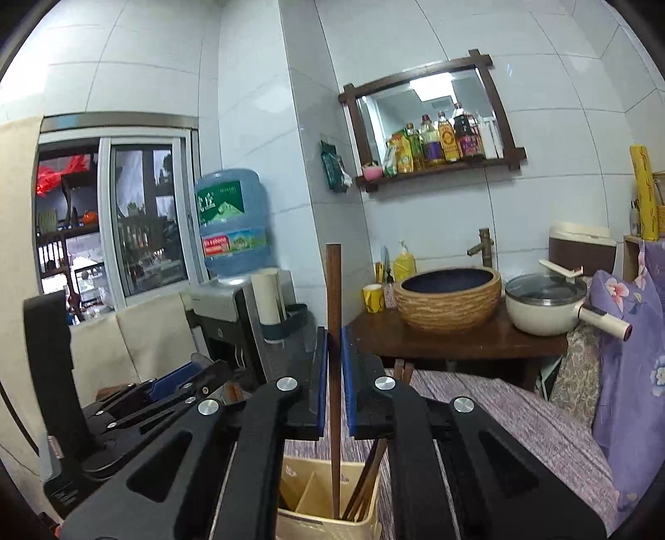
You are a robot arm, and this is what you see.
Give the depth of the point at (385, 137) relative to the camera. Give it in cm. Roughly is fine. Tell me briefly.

From the viewpoint of this photo, the point at (385, 137) is 106 cm away.

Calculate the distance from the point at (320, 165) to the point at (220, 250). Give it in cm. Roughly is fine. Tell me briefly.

Measured in 3D, the distance from the point at (320, 165) to the point at (220, 250) is 48 cm.

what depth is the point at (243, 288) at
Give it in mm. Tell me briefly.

The range from the camera to the point at (243, 288) is 782 mm.

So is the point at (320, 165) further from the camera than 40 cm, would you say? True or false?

true

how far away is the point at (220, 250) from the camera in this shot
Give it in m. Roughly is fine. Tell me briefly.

The camera sees the point at (220, 250) at a depth of 0.82 m.

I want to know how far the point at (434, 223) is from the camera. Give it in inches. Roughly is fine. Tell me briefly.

The point at (434, 223) appears at a camera distance of 41 in.

